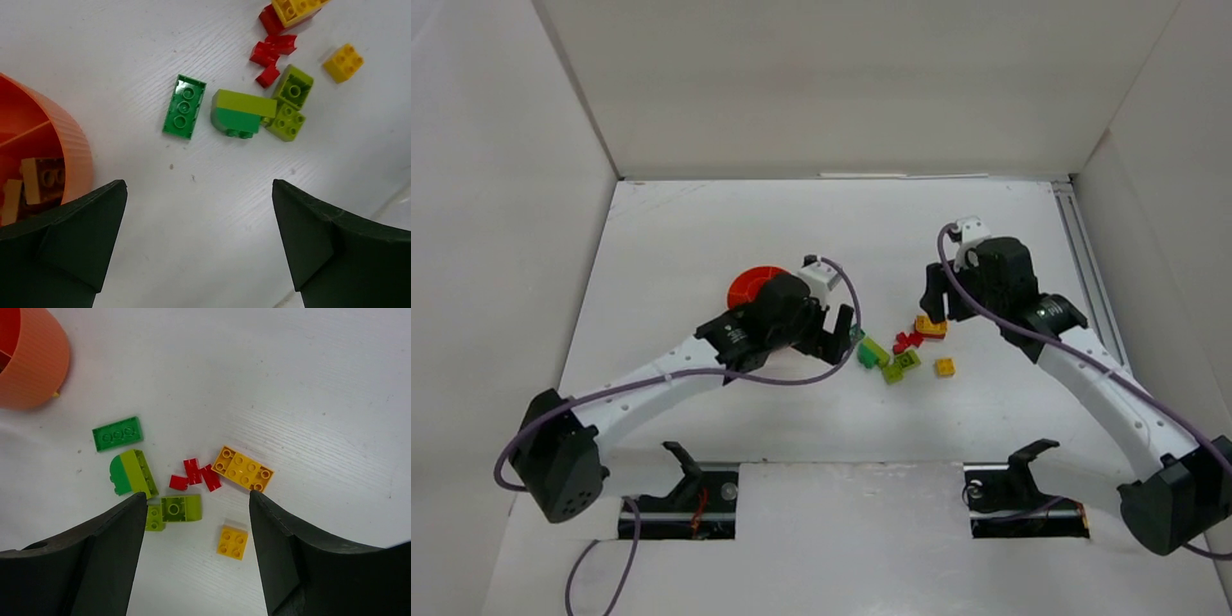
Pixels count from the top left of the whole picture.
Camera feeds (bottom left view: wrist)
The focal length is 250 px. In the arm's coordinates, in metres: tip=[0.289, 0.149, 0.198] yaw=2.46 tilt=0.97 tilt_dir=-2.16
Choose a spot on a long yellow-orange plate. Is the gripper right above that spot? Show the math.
Long yellow-orange plate: pixel (243, 468)
Spot straight below the gripper: (221, 490)
Gap right in the picture ≈ 0.027 m
Gap up in the picture ≈ 0.025 m
Picture right, in the arm's axes = (cos(yaw), sin(yaw)) = (cos(2.46), sin(2.46)) = (-0.777, 0.630)
Picture up, in the arm's axes = (-sin(yaw), cos(yaw)) = (-0.630, -0.777)
Move = gap right × picture right + gap up × picture up = 0.027 × (-0.777, 0.630) + 0.025 × (-0.630, -0.777) = (-0.037, -0.002) m
Goal = tip + move = (0.289, 0.149) + (-0.037, -0.002) = (0.252, 0.147) m
Distance to move = √((-0.037)² + (-0.002)²) = 0.037 m
Lined up (within 0.02 m)? 0.037 ≥ 0.02, so no
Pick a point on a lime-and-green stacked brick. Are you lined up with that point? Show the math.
Lime-and-green stacked brick: pixel (132, 474)
Spot straight below the gripper: (221, 490)
Gap right in the picture ≈ -0.104 m
Gap up in the picture ≈ 0.022 m
Picture right, in the arm's axes = (cos(yaw), sin(yaw)) = (cos(2.46), sin(2.46)) = (-0.777, 0.630)
Picture up, in the arm's axes = (-sin(yaw), cos(yaw)) = (-0.630, -0.777)
Move = gap right × picture right + gap up × picture up = -0.104 × (-0.777, 0.630) + 0.022 × (-0.630, -0.777) = (0.067, -0.083) m
Goal = tip + move = (0.289, 0.149) + (0.067, -0.083) = (0.356, 0.066) m
Distance to move = √(0.067² + (-0.083)²) = 0.107 m
Lined up (within 0.02 m)? 0.107 ≥ 0.02, so no
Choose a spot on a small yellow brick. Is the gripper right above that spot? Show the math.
Small yellow brick: pixel (232, 541)
Spot straight below the gripper: (221, 490)
Gap right in the picture ≈ 0.014 m
Gap up in the picture ≈ -0.058 m
Picture right, in the arm's axes = (cos(yaw), sin(yaw)) = (cos(2.46), sin(2.46)) = (-0.777, 0.630)
Picture up, in the arm's axes = (-sin(yaw), cos(yaw)) = (-0.630, -0.777)
Move = gap right × picture right + gap up × picture up = 0.014 × (-0.777, 0.630) + (-0.058) × (-0.630, -0.777) = (0.026, 0.054) m
Goal = tip + move = (0.289, 0.149) + (0.026, 0.054) = (0.315, 0.203) m
Distance to move = √(0.026² + 0.054²) = 0.060 m
Lined up (within 0.02 m)? 0.060 ≥ 0.02, so no
